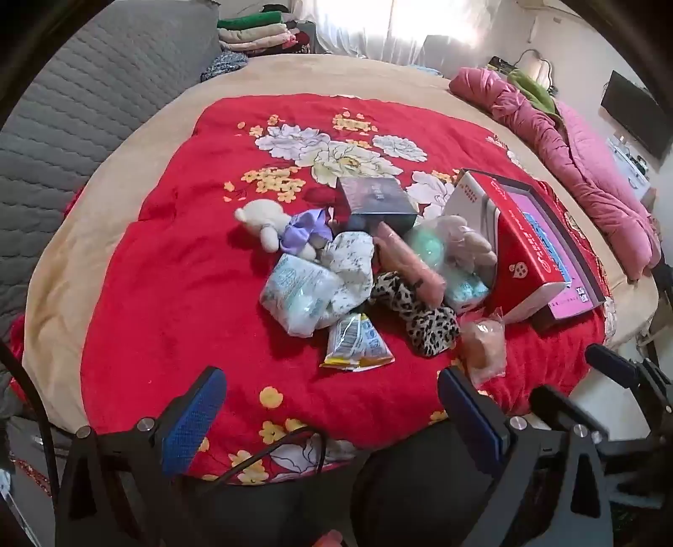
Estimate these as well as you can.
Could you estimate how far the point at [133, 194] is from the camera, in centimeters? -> 30.7 centimeters
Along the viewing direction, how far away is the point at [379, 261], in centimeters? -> 23.8 centimeters
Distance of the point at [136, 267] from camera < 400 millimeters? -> yes
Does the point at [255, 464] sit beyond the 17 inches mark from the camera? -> no
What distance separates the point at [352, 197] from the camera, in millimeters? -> 252 millimeters
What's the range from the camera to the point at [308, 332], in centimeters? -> 19.2 centimeters
